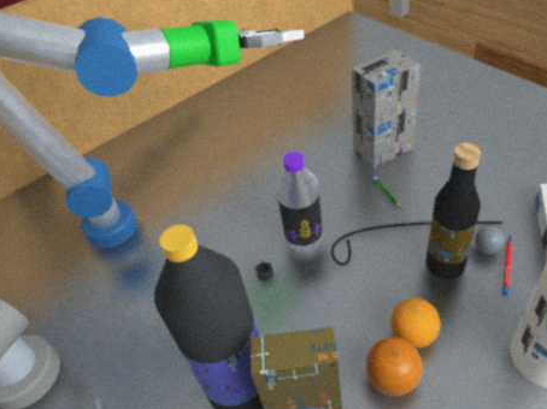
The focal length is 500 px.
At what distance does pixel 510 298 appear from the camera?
27.55 inches

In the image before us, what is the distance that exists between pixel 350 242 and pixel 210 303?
38.5 cm

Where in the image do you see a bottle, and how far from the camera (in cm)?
[209,320], 47.5 cm

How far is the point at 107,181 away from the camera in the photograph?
814 mm

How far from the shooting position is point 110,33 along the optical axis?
58.5 centimetres

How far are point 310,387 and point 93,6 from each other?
0.77m

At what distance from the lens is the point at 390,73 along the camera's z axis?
0.80 m

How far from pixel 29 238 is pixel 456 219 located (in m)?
0.72

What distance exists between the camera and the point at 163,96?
3.639 feet

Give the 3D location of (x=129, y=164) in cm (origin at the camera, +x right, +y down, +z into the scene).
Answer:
(-28.8, -8.1, 101.6)

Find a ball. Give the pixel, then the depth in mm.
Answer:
(489, 239), 728 mm

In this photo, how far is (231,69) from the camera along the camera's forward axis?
3.910 ft

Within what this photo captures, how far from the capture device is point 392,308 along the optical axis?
71.6 centimetres

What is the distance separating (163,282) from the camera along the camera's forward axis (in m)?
0.47

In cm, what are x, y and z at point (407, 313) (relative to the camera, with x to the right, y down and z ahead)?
(17.6, 14.2, 64.3)
